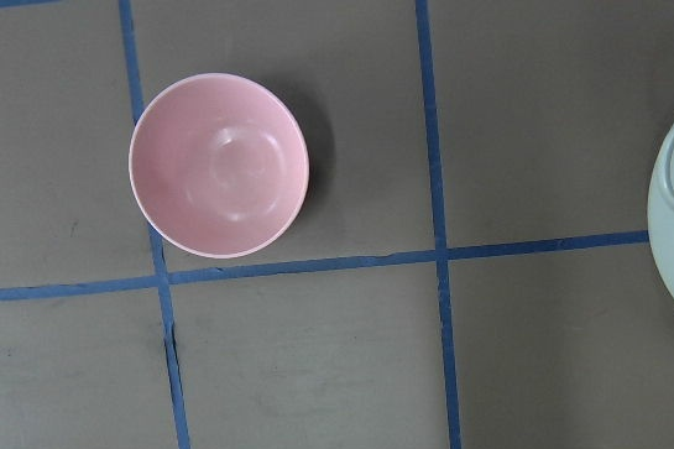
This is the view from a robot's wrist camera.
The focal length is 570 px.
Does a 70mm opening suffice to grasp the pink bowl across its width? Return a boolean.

false

